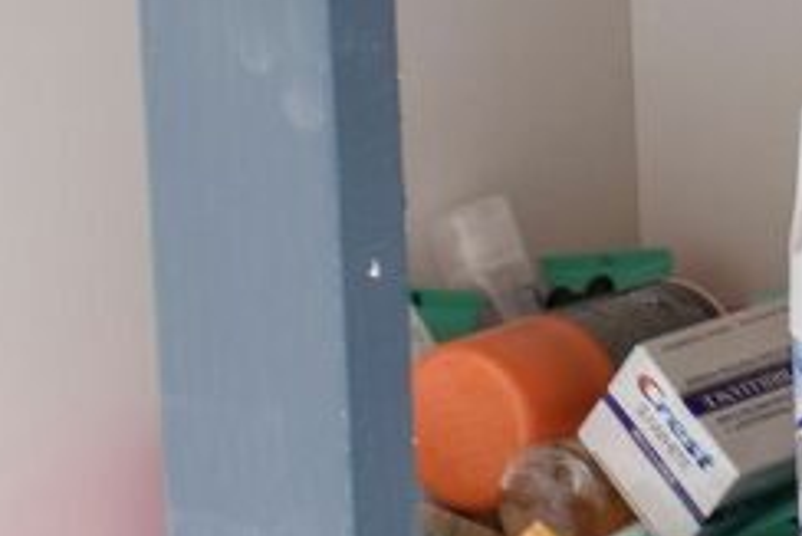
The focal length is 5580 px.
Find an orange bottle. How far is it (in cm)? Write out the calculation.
Position in the image: (530, 386)
Edge pixels: (419, 458), (691, 284)
Size in pixels = sqrt((691 - 419)**2 + (458 - 284)**2) = 323 px
True size ~ 10.0 cm
Distance = focal length * true size / size in pixels = 5580 * 10.0 / 323 = 172.8 cm
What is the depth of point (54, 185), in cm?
176.2
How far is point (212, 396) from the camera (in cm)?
129.8
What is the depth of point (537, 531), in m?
1.66
